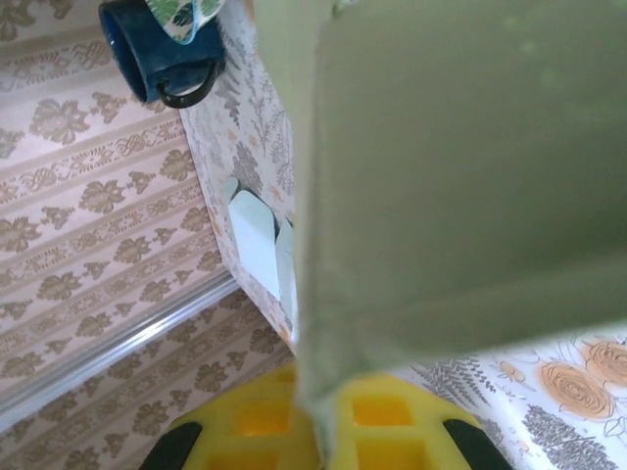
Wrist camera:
[request] Estimate the distance from the camera to the point at 288,222. Answer in a sentence.
[reply] The distance between the lens and the point at 288,222 is 45.0 centimeters.
[request] need distance the point at 216,253 to the point at 322,395
Answer in a sentence.
[reply] The estimated distance from the point at 322,395 to the point at 216,253 is 84.8 centimeters.
[request] What's the range from the camera to the point at 309,398? Answer in a sentence.
[reply] The estimated depth of the point at 309,398 from the camera is 7.2 centimeters.
[request] Is the point at 216,253 nearer to the camera than the point at 218,181, or the other way round? Answer in a sentence.
[reply] When the point at 218,181 and the point at 216,253 are compared by distance to the camera, the closer is the point at 218,181.
[request] Checking: how far is the point at 322,395 from my camera right now? Answer in a sentence.
[reply] Looking through the camera, the point at 322,395 is about 7.3 centimeters away.
